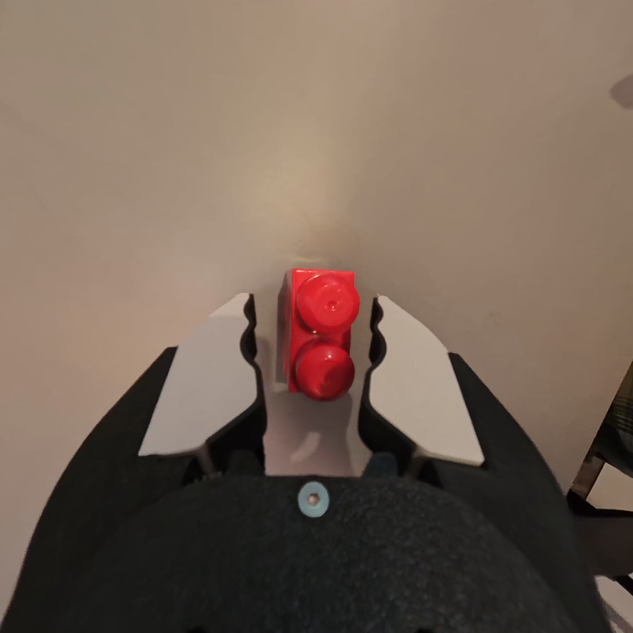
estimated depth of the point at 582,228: 22 cm.
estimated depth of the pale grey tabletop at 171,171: 16 cm.
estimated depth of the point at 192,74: 16 cm.
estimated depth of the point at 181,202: 16 cm.
